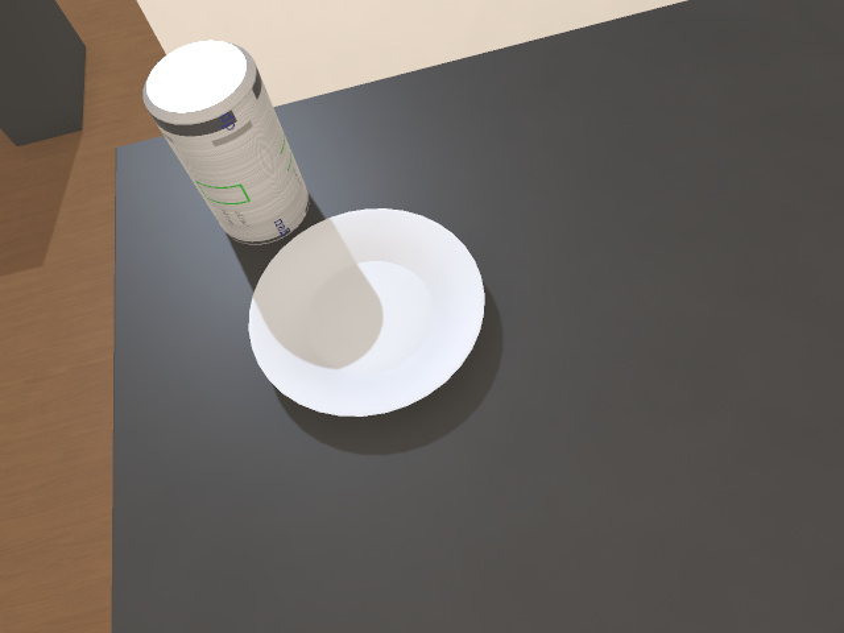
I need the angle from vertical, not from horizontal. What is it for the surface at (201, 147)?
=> roughly 0 degrees
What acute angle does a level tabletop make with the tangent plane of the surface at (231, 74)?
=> roughly 0 degrees
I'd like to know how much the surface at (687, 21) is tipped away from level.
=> roughly 0 degrees
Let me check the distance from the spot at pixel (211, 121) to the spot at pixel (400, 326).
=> roughly 16cm
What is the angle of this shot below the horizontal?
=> roughly 60 degrees
